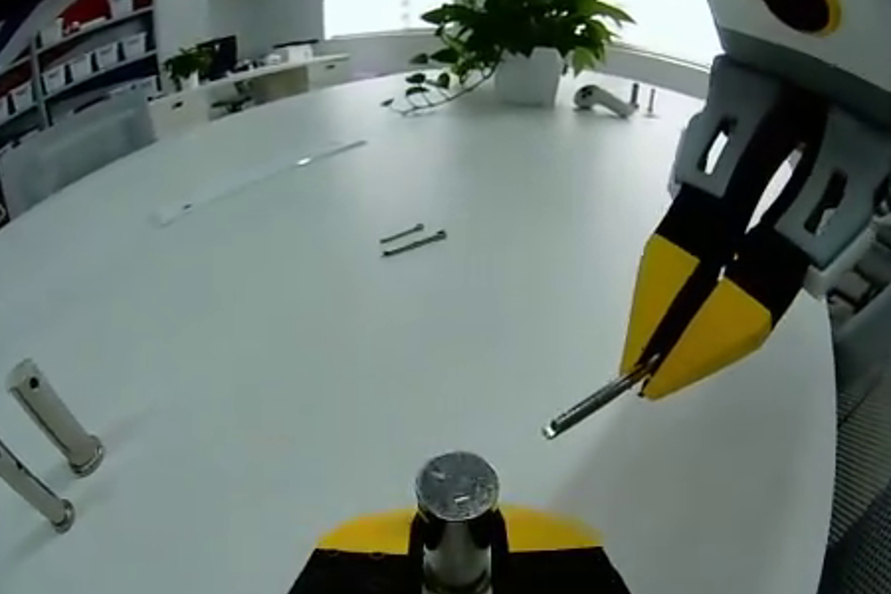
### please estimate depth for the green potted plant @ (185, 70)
220.6 cm

